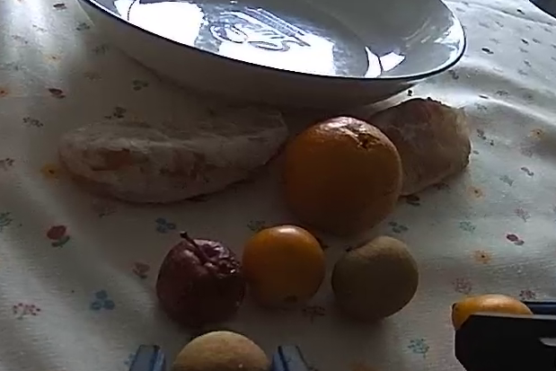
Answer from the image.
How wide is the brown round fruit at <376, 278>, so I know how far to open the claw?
I'd say 27mm.
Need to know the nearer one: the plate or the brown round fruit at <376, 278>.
The brown round fruit.
